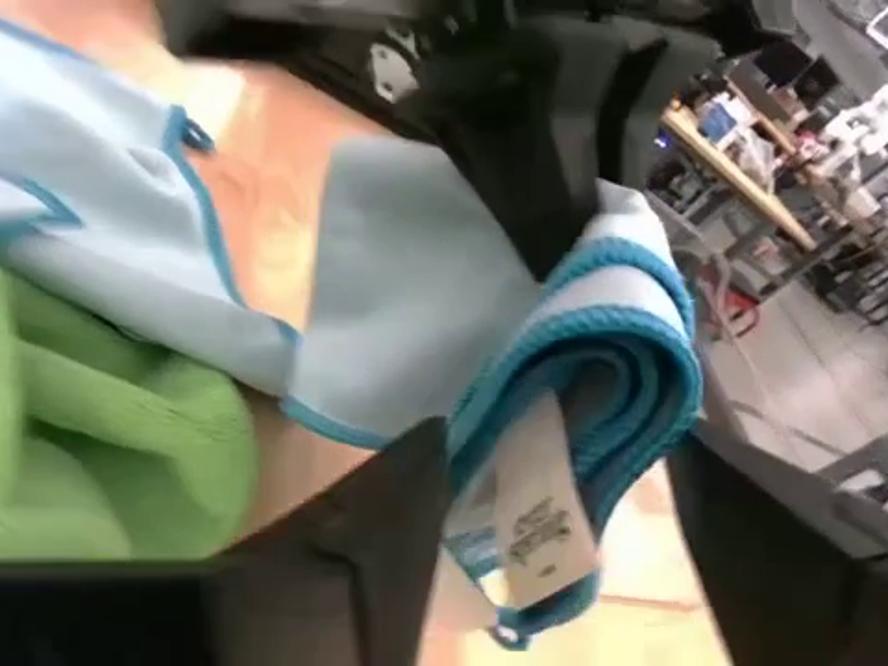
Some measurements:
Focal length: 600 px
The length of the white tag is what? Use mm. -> 31mm
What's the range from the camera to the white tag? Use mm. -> 99mm
